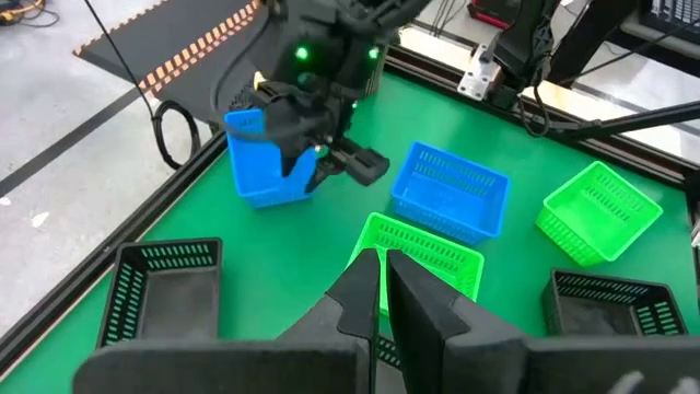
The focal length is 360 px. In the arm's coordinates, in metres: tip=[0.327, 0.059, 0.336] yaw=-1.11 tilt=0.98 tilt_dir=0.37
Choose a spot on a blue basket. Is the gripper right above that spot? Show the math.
Blue basket: pixel (265, 164)
Going straight down, the gripper lands: below the picture
Gap right in the picture ≈ -0.099 m
Gap up in the picture ≈ 0.295 m
Picture right, in the arm's axes = (cos(yaw), sin(yaw)) = (cos(-1.11), sin(-1.11)) = (0.445, -0.896)
Picture up, in the arm's axes = (-sin(yaw), cos(yaw)) = (0.896, 0.445)
Move = gap right × picture right + gap up × picture up = -0.099 × (0.445, -0.896) + 0.295 × (0.896, 0.445) = (0.220, 0.220) m
New position = tip + move = (0.327, 0.059) + (0.220, 0.220) = (0.547, 0.279) m
Length of the move = √(0.220² + 0.220²) = 0.311 m
Lined up (within 0.02 m)? 0.311 ≥ 0.02, so no
